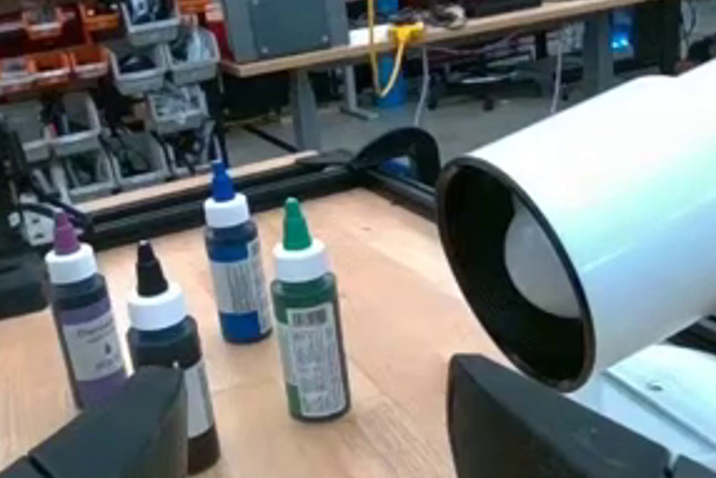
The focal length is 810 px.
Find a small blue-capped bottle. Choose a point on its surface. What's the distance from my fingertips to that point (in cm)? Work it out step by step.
Where the fingertips would meet: at (320, 384), depth: about 10.9 cm
Small blue-capped bottle: at (229, 226), depth: about 51.4 cm
Forward = object depth - fingertip depth = 51.4 - 10.9 = 40.5 cm
Right of the fingertips: about -1.9 cm
Down from the fingertips: about -3.1 cm
Straight-line distance = sqrt(forward^2 + right^2 + down^2) = sqrt(40.5^2 + (-1.9)^2 + (-3.1)^2) = 40.7 cm
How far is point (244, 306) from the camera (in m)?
0.531
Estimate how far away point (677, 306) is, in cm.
30.8
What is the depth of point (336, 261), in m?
0.647
